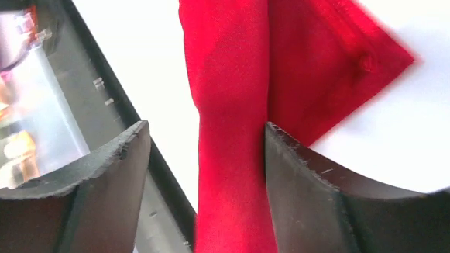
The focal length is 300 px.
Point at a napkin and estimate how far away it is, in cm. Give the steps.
Position in the image: (227, 98)
Edges: (192, 94), (400, 74)
Size in the image = √((400 − 192)² + (94 − 74)²) = 209 px
Real size ≈ 9.6 cm
Depth = focal length × real size ÷ size in the image = 300 × 9.6 ÷ 209 = 13.8 cm
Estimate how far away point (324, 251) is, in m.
0.070
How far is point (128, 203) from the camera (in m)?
0.109
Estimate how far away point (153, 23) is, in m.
0.251
